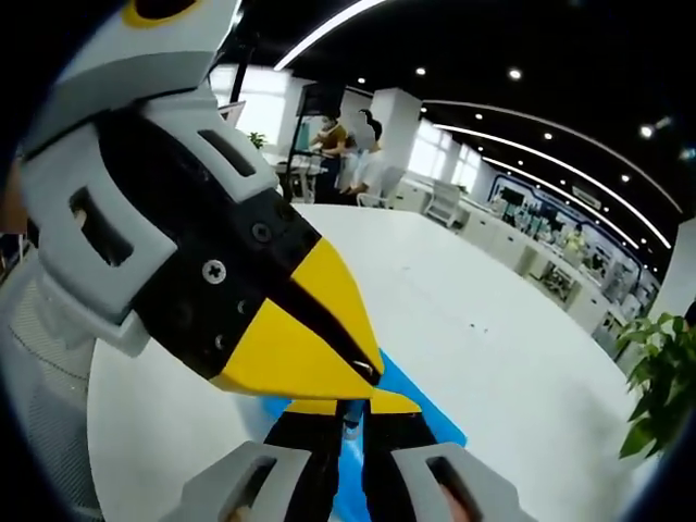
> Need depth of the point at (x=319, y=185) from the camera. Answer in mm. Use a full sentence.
The distance from the camera to the point at (x=319, y=185) is 2268 millimeters.
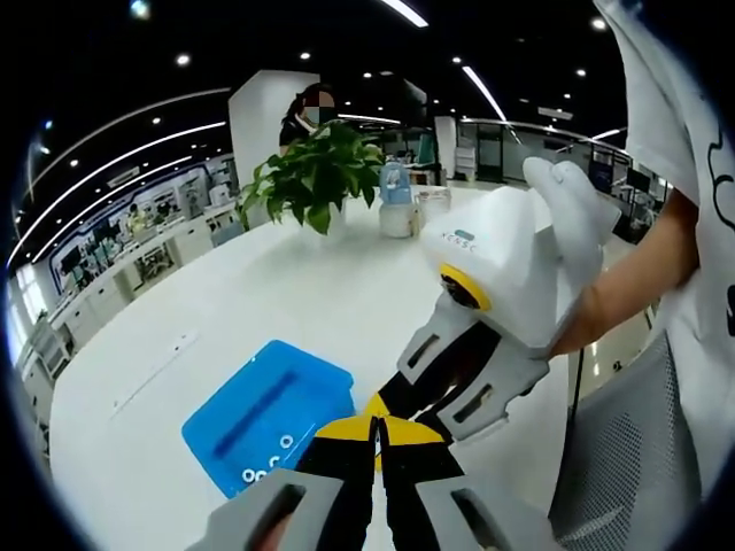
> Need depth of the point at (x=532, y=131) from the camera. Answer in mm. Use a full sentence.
The distance from the camera to the point at (x=532, y=131) is 3653 millimeters.
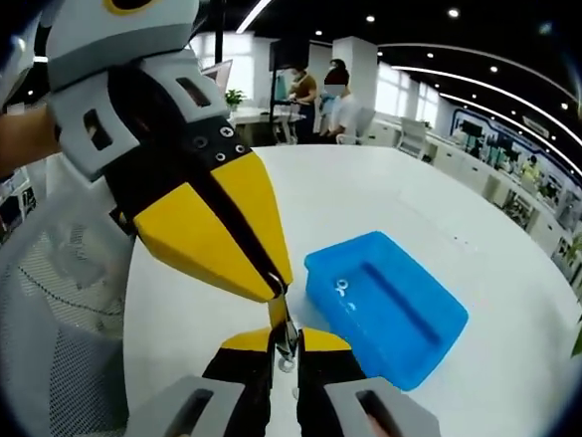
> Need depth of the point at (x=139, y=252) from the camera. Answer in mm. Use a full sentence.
The distance from the camera to the point at (x=139, y=252) is 268 millimeters.
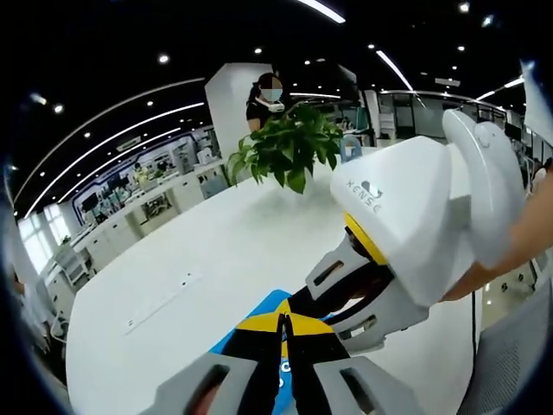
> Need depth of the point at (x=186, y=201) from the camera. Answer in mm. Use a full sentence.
The distance from the camera to the point at (x=186, y=201) is 2234 millimeters.
